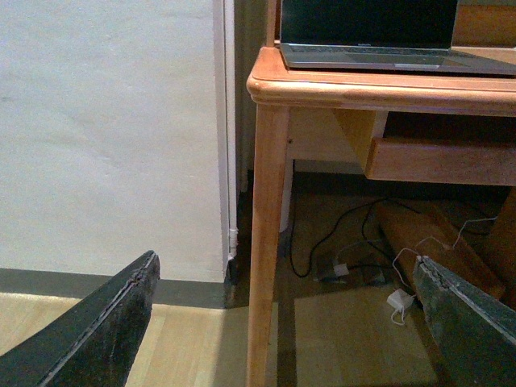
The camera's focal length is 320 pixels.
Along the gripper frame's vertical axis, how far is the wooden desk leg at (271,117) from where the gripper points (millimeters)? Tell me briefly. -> Go 33 mm down.
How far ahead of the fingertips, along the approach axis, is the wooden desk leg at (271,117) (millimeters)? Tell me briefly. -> That'd be 280 mm.
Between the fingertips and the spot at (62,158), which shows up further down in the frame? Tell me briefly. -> The fingertips are further down in the frame.
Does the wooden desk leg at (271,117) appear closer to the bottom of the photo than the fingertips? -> No.
